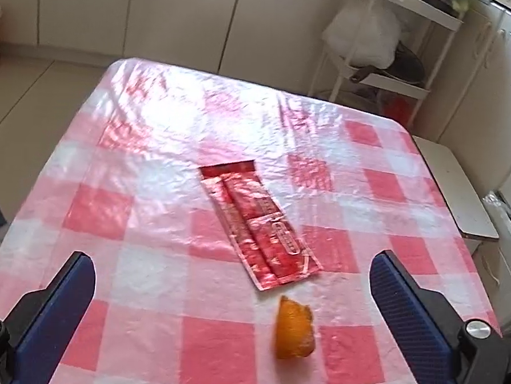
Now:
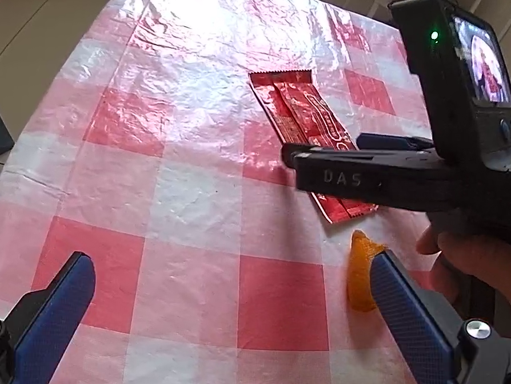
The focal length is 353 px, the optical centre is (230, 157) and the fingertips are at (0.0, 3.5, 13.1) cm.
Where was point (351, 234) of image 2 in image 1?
[279, 298]
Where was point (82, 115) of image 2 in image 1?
[61, 206]
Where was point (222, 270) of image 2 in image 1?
[168, 327]
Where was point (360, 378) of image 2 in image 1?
out of view
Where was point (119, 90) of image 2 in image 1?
[90, 186]
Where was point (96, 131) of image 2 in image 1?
[72, 219]
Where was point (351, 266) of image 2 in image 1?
[279, 324]
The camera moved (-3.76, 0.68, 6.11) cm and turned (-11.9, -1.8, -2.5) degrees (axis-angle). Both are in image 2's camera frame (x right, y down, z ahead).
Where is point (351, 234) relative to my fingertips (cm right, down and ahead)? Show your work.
Match in image 1: (279, 298)
Lens distortion: small
Without the rotation = (279, 298) rotated by (11.9, 1.8, 2.5) degrees = (283, 221)
Shift in x = 283 - 351 = -68 px
Pixels from centre = 283 - 230 = 53 px
Depth = (focal length · move right - pixels from centre · move ahead) / shift = (353 · (-3.76) - 53 · 6.11) / (-68) = (-1327.28 - 323.83) / (-68) = -1651.11 / (-68) = 24.3 cm
Right of the camera ≈ 8.8 cm
Down from the camera ≈ 5.6 cm
Offset = (right, down, depth) - fingertips = (8.8, 5.6, 24.3) - (0.0, 3.5, 13.1) = (8.8, 2.1, 11.2) cm
Between the fingers? no
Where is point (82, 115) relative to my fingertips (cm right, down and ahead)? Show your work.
Match in image 1: (61, 206)
Lens distortion: too large to triangulate
Depth ≈ 23.5 cm
Right of the camera ≈ -10.6 cm
Down from the camera ≈ -2.9 cm
Offset = (right, down, depth) - fingertips = (-10.6, -2.9, 23.5) - (0.0, 3.5, 13.1) = (-10.6, -6.4, 10.4) cm
Between the fingers? no
